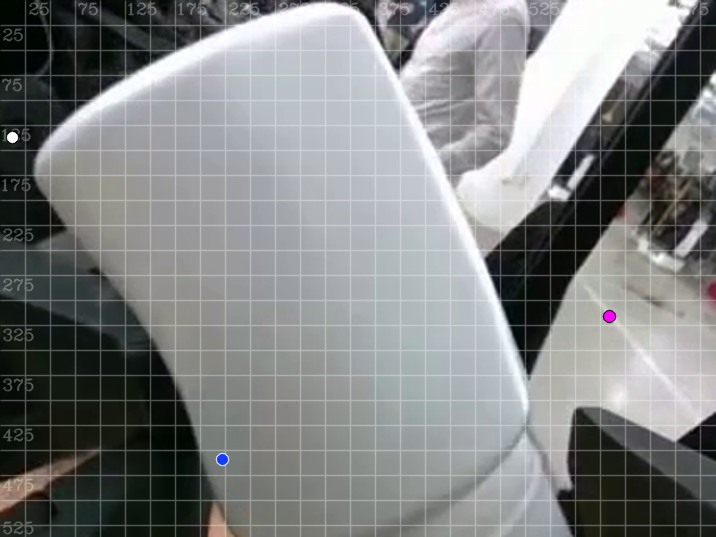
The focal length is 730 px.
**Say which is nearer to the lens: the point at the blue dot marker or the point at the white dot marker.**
point at the blue dot marker

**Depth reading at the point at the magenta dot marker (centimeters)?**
446.2

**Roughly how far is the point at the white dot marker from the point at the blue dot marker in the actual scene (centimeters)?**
11.4

